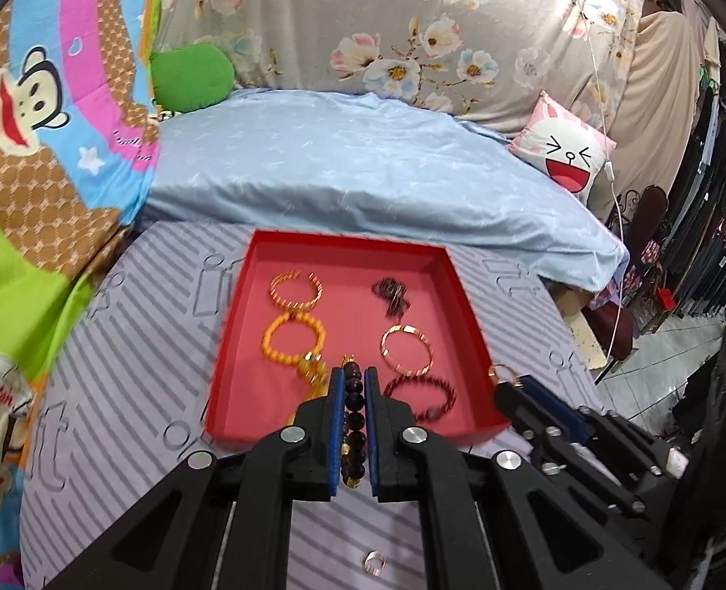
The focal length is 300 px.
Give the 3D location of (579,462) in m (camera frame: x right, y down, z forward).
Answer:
(0.092, 0.070, 0.089)

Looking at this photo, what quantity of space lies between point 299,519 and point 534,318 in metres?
0.389

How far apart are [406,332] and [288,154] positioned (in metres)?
0.429

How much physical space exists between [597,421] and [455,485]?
13.6 centimetres

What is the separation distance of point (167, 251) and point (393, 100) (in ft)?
3.474

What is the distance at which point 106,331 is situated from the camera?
0.827 feet

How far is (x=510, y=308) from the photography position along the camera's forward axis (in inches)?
15.56

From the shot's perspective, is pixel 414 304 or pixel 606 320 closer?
pixel 414 304

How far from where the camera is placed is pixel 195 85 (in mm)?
715

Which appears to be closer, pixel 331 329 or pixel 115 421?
pixel 115 421

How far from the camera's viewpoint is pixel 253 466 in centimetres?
6.1

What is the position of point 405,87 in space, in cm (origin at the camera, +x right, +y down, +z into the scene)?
(17.9, -83.3, 100.5)

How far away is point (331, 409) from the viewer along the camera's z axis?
3.58 inches

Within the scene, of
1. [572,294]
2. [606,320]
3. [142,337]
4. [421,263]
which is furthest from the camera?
[606,320]

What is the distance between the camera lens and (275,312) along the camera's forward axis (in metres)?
0.320

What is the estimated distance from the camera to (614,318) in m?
0.831

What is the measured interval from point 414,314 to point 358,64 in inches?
41.78

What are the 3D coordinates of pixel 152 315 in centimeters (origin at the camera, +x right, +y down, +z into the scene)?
(-23.9, 2.2, 28.5)

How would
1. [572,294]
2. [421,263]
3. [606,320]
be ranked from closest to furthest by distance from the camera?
[421,263], [572,294], [606,320]

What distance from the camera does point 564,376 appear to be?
0.322 m

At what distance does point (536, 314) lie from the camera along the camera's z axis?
40.0 centimetres

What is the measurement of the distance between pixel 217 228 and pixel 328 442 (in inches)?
16.37
